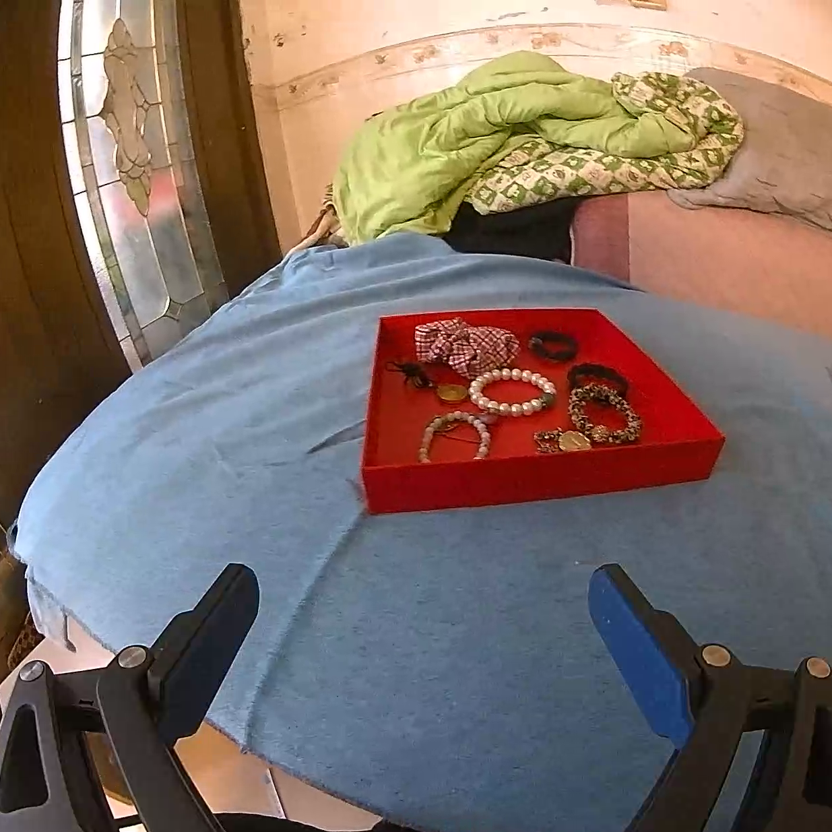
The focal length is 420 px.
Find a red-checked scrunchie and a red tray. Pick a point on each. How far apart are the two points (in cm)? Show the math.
Red-checked scrunchie: at (467, 347), depth ≈ 34.8 cm
Red tray: at (680, 445), depth ≈ 22.2 cm
Difference across the image ≈ 14.9 cm
Depth difference = 34.8 − 22.2 = 12.6 cm
Distance = √(difference across the image² + depth difference²) = √(14.9² + 12.6²) = 19.5 cm
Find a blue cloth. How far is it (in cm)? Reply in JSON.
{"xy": [426, 667], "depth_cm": 16.9}
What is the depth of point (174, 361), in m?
0.439
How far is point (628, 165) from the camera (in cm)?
51.7
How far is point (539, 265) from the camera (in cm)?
60.7
